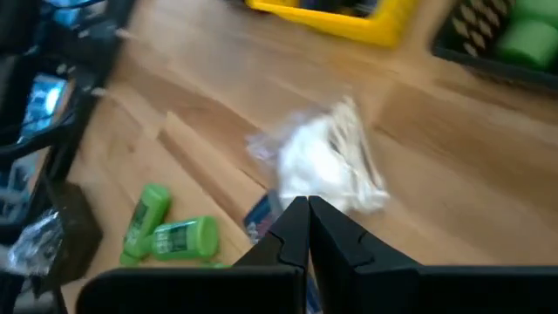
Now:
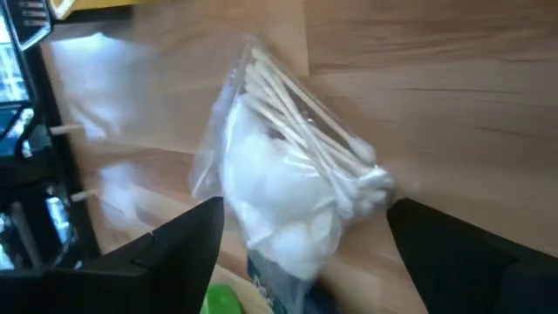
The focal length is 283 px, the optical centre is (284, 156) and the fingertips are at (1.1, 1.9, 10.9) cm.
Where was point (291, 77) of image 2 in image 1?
[362, 124]
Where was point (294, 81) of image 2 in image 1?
[362, 128]
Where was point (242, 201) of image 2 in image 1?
[294, 174]
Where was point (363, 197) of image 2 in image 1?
[370, 201]
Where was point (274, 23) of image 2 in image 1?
[367, 89]
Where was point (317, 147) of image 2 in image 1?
[357, 166]
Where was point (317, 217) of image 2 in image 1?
[336, 199]
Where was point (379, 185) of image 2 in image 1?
[379, 199]
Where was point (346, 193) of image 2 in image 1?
[365, 195]
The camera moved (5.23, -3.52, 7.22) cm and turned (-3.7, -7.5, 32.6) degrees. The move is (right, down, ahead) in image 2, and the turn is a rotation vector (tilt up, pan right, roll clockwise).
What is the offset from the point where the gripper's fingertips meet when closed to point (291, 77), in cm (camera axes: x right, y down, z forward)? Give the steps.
Match in image 1: (362, 124)
Lens distortion: small
With the camera's turn undone = (362, 124) rotated by (3.7, 7.5, -32.6) degrees = (366, 55)
Disparity in x = 366 - 291 = 75 px
Pixels from centre = 366 - 284 = 82 px
Depth = (focal length * move right - pixels from centre * move ahead) / disparity = (283 * 5.23 - 82 * 7.22) / 75 = (1480.09 - 592.04) / 75 = 888.05 / 75 = 11.8 cm
Right of the camera = (x - centre x) * depth / focal length = (291 - 284) * 11.8 / 283 = 0.3 cm
Down from the camera = (y - centre y) * depth / focal length = (77 - 156) * 11.8 / 283 = -3.3 cm
Offset = (right, down, depth) - fingertips = (0.3, -3.3, 11.8) - (1.1, 1.9, 10.9) = (-0.8, -5.2, 0.9) cm
Is that point where the fingertips would close? no
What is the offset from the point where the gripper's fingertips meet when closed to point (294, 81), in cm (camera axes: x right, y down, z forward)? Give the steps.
Match in image 1: (362, 128)
Lens distortion: small
With the camera's turn undone = (362, 128) rotated by (3.7, 7.5, -32.6) degrees = (368, 58)
Disparity in x = 368 - 294 = 74 px
Pixels from centre = 368 - 284 = 84 px
Depth = (focal length * move right - pixels from centre * move ahead) / disparity = (283 * 5.23 - 84 * 7.22) / 74 = (1480.09 - 606.48) / 74 = 873.61 / 74 = 11.8 cm
Right of the camera = (x - centre x) * depth / focal length = (294 - 284) * 11.8 / 283 = 0.4 cm
Down from the camera = (y - centre y) * depth / focal length = (81 - 156) * 11.8 / 283 = -3.1 cm
Offset = (right, down, depth) - fingertips = (0.4, -3.1, 11.8) - (1.1, 1.9, 10.9) = (-0.7, -5.0, 0.9) cm
Is that point where the fingertips would close? no
